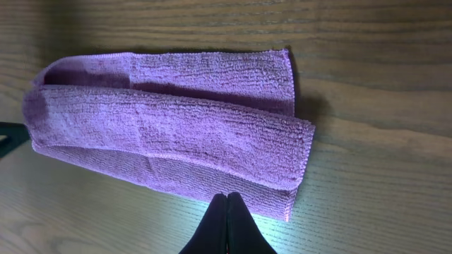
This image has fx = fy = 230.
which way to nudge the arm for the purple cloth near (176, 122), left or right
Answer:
left
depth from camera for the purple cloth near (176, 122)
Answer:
roughly 18.2 cm
